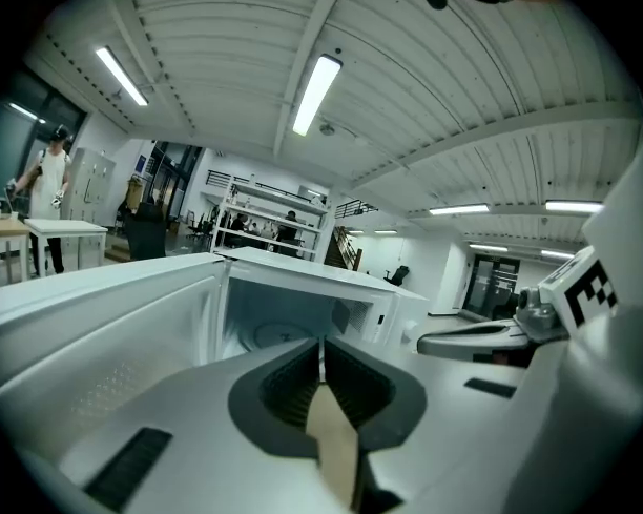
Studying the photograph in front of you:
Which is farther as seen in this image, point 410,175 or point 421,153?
point 410,175

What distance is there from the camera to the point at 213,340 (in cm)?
19.9

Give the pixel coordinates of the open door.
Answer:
(92, 336)

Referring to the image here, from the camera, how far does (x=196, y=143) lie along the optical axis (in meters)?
2.302

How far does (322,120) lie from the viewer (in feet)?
5.694

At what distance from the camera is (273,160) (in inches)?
115.20

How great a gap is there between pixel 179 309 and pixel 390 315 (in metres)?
0.341

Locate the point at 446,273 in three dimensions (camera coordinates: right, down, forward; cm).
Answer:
(373.4, 49.4, 403.0)

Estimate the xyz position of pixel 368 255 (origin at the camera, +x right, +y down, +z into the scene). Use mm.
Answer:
(1580, -38, 5237)

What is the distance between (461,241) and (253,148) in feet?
20.764

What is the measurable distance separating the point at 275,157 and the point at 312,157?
2.515 ft

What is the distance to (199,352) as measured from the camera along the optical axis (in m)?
0.163

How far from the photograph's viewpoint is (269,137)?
244.0cm

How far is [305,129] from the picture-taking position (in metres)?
1.734

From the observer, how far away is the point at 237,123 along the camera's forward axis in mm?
2081

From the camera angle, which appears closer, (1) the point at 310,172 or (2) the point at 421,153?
(2) the point at 421,153

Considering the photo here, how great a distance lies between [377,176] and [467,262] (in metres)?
4.592

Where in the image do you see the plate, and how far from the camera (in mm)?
(281, 334), 397 mm
